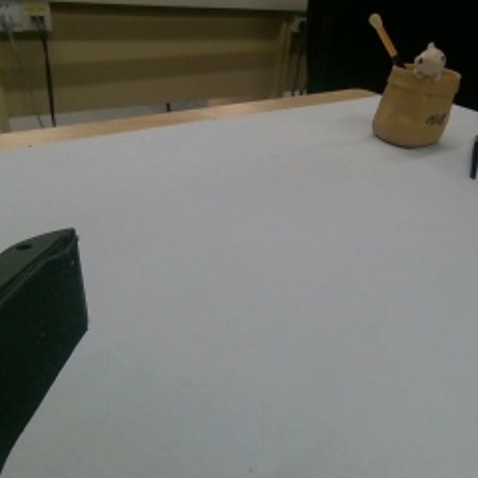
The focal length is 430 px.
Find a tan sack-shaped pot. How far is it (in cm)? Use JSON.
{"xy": [415, 104], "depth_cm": 45.2}
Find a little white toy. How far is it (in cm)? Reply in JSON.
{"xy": [431, 62], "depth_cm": 42.5}
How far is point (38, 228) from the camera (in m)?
0.277
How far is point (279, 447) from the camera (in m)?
0.167
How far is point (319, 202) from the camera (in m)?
0.346
